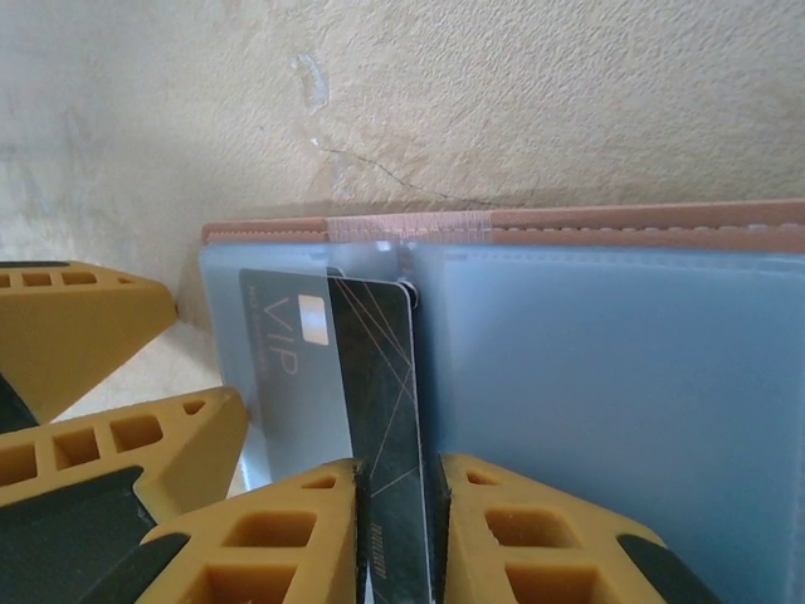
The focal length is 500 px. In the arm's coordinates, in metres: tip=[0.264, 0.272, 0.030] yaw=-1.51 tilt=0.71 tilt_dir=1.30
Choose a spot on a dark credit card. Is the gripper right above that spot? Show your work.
Dark credit card: at (377, 378)
Going straight down, the gripper lands at: (418, 467)
Gap right in the image ≈ -0.010 m
Gap up in the image ≈ 0.016 m
Image right, in the arm's axes = (cos(yaw), sin(yaw)) = (cos(-1.51), sin(-1.51)) = (0.061, -0.998)
Image up, in the arm's axes = (-sin(yaw), cos(yaw)) = (0.998, 0.061)
Move = gap right × image right + gap up × image up = -0.010 × (0.061, -0.998) + 0.016 × (0.998, 0.061) = (0.015, 0.011) m
New position = tip + move = (0.264, 0.272) + (0.015, 0.011) = (0.279, 0.283) m
Length of the move = √(0.015² + 0.011²) = 0.019 m
Lined up (within 0.02 m)? 0.019 < 0.02, so yes
